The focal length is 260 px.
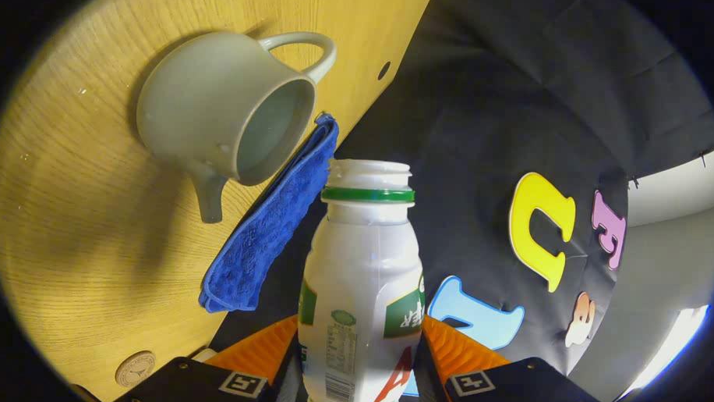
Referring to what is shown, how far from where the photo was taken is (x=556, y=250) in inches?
20.23

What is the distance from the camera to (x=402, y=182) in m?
0.10

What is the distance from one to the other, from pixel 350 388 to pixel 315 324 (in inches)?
1.77

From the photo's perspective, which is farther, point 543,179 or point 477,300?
point 543,179

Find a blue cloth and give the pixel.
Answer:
(270,226)

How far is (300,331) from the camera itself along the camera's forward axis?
101mm

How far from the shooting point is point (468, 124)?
597 mm

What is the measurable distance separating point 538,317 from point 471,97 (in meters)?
0.73

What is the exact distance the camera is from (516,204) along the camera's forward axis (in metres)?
0.53

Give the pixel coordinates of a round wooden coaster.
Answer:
[136, 368]

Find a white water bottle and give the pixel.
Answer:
[362, 304]

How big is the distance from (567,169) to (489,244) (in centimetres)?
47.5

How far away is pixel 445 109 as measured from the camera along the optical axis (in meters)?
0.61

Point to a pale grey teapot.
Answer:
[223, 117]

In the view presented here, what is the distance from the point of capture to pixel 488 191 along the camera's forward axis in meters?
0.54

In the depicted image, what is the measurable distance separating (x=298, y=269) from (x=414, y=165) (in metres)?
0.35

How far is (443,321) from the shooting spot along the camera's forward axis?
43.4 centimetres

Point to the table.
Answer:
[90,250]

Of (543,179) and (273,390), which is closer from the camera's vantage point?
(273,390)

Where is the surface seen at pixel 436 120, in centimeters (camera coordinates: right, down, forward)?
(20.6, -23.9, 59.5)

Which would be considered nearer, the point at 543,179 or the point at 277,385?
the point at 277,385

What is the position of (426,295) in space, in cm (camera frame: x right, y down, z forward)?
(14.0, 21.3, 45.0)
